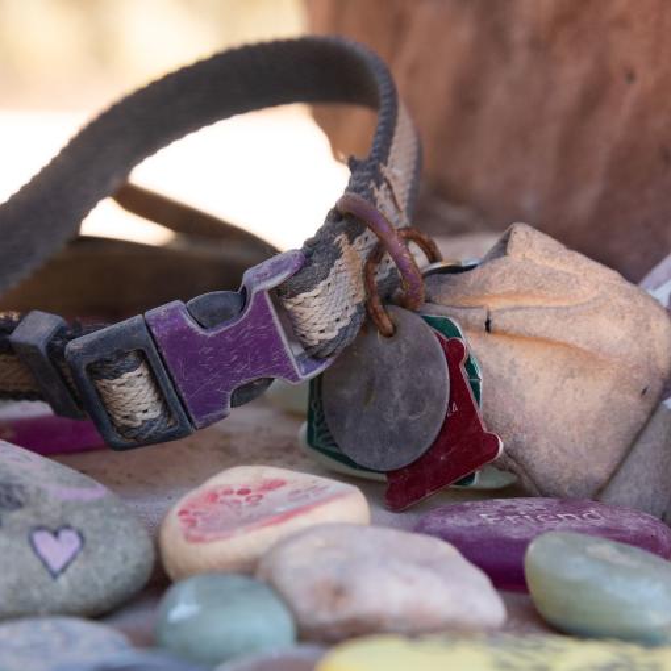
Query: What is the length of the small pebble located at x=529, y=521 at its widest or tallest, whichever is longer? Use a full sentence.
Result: Lengthwise, the small pebble located at x=529, y=521 comes in at around 4.8 cm.
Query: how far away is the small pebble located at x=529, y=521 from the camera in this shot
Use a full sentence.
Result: The small pebble located at x=529, y=521 lies at roughly 37.6 cm from the camera.
